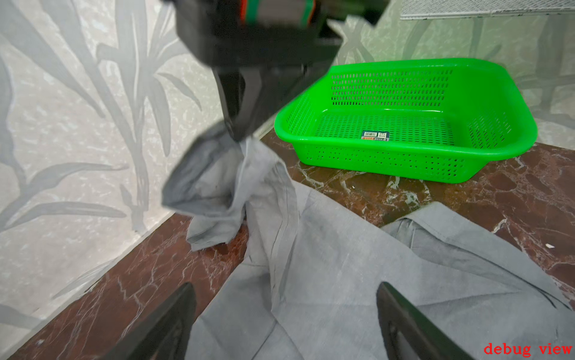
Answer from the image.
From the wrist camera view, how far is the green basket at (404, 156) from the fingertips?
around 0.297 m
